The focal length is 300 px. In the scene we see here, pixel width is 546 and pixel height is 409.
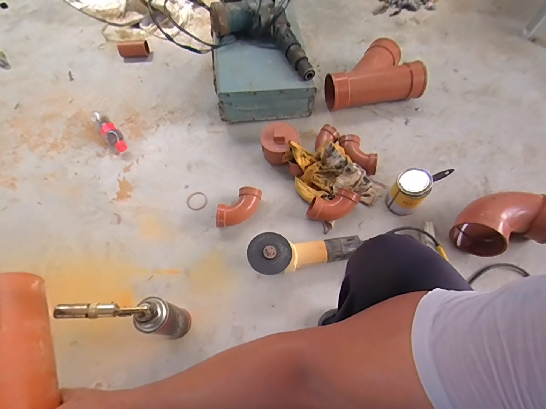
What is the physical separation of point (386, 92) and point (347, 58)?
246 millimetres

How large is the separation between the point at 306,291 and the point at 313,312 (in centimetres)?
5.0

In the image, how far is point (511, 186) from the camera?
781mm

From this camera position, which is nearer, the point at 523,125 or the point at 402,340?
the point at 402,340

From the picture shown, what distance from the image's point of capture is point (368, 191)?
2.673 ft

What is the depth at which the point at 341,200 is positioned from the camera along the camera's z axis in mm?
754

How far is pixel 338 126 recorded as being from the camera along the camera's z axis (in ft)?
3.162

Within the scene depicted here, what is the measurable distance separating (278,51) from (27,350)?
93.3 cm

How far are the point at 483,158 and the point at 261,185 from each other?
63.5 centimetres

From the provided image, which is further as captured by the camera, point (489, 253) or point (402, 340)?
point (489, 253)

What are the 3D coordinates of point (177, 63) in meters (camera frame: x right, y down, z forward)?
(-0.374, -0.552, 1.159)

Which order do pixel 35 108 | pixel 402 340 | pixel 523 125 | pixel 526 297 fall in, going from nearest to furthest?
pixel 526 297
pixel 402 340
pixel 523 125
pixel 35 108

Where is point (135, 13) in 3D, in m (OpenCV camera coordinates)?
(-0.566, -0.787, 1.221)

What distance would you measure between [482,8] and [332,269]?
1.026 metres

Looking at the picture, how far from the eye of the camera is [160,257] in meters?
0.774

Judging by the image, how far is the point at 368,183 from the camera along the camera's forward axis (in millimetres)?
819

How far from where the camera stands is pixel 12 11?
1.305 meters

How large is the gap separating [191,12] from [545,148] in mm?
1349

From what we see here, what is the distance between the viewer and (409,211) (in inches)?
30.40

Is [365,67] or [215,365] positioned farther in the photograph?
[365,67]

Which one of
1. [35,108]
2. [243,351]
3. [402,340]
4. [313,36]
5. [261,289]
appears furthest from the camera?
[313,36]

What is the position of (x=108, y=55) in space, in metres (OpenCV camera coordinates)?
(-0.640, -0.578, 1.152)

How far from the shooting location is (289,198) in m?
0.846
